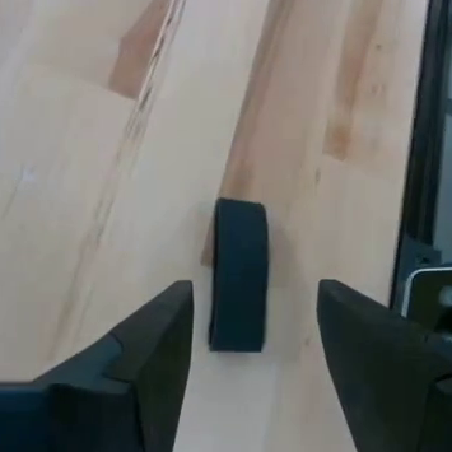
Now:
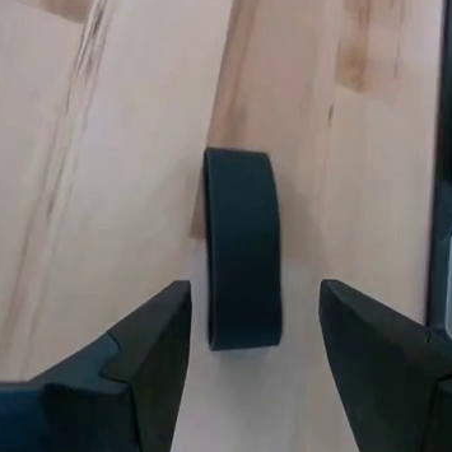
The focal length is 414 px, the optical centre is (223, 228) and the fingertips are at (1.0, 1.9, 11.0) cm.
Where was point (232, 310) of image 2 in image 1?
[228, 321]
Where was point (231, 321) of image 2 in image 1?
[226, 330]
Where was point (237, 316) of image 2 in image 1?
[231, 326]
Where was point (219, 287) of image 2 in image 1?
[219, 303]
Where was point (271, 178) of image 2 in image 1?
[265, 224]
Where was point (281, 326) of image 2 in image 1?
[264, 338]
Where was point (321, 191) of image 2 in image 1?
[304, 237]
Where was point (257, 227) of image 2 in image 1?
[252, 260]
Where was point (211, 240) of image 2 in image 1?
[217, 268]
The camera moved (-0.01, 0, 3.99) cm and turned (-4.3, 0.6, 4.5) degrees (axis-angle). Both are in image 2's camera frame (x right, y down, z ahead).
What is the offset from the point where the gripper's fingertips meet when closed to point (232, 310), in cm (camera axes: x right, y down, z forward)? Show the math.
Same point in image 1: (228, 321)
Lens distortion: small
Without the rotation = (228, 321) rotated by (4.3, -0.6, -4.5) degrees = (230, 288)
Shift in y = 288 - 310 = -22 px
Pixels from centre = 288 - 228 = 60 px
Depth = (focal length * move down - pixels from centre * move ahead) / shift = (414 * 0 - 60 * 3.99) / (-22) = (0 - 239.4) / (-22) = -239.4 / (-22) = 10.9 cm
Right of the camera = (x - centre x) * depth / focal length = (232 - 223) * 10.9 / 414 = 0.2 cm
Down from the camera = (y - centre y) * depth / focal length = (310 - 228) * 10.9 / 414 = 2.2 cm
From the fingertips = (right, down, depth) - fingertips = (0.2, 2.2, 10.9) - (1.0, 1.9, 11.0) = (-0.8, 0.3, -0.1) cm
Between the fingers? yes
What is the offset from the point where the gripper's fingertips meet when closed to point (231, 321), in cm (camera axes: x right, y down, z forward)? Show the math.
Same point in image 1: (226, 330)
Lens distortion: small
Without the rotation = (226, 330) rotated by (4.3, -0.6, -4.5) degrees = (228, 297)
Shift in y = 297 - 321 = -24 px
Pixels from centre = 297 - 228 = 69 px
Depth = (focal length * move down - pixels from centre * move ahead) / shift = (414 * 0 - 69 * 3.99) / (-24) = (0 - 275.31) / (-24) = -275.31 / (-24) = 11.5 cm
Right of the camera = (x - centre x) * depth / focal length = (231 - 223) * 11.5 / 414 = 0.2 cm
Down from the camera = (y - centre y) * depth / focal length = (321 - 228) * 11.5 / 414 = 2.6 cm
From the fingertips = (right, down, depth) - fingertips = (0.2, 2.6, 11.5) - (1.0, 1.9, 11.0) = (-0.8, 0.7, 0.5) cm
Between the fingers? yes
